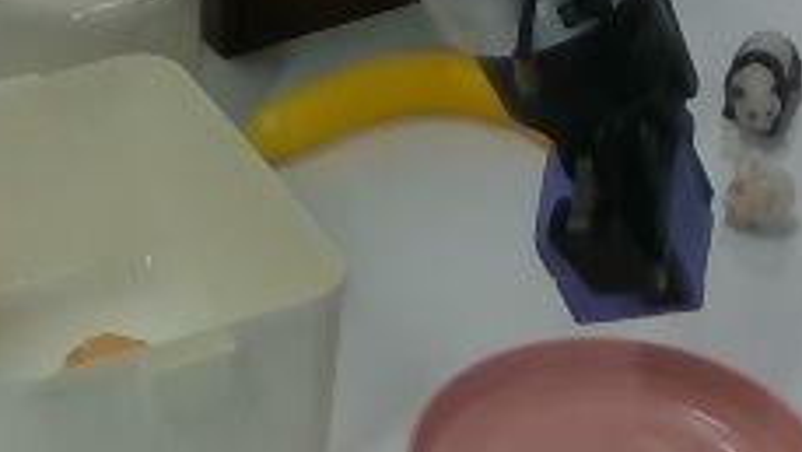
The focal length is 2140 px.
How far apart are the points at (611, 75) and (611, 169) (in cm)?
4.7
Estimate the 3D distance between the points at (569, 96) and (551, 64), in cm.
1.8
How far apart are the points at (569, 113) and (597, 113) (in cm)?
1.1
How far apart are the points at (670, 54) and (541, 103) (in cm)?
5.6
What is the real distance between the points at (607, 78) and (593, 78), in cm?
0.6
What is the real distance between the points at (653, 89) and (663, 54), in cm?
1.4
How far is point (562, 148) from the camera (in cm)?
86.0
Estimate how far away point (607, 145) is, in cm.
85.6
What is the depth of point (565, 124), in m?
0.85
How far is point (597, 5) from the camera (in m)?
0.79
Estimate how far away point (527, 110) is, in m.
0.85
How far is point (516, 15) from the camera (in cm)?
79.7
